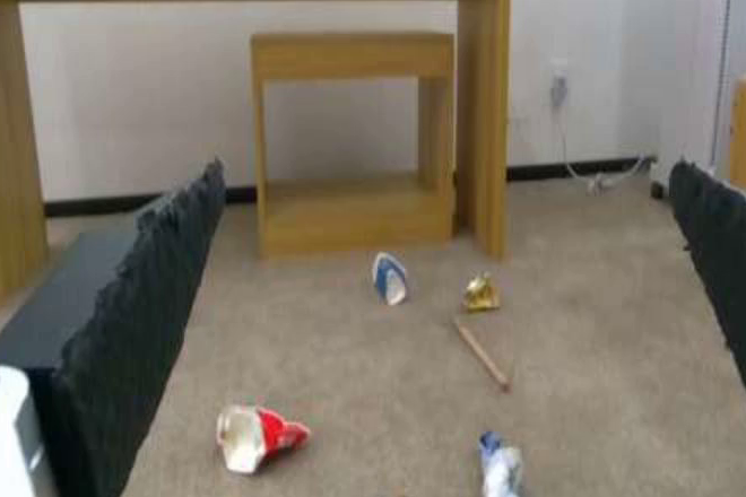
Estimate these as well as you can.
- how long is the thing, the garbage
- ~0.147 m
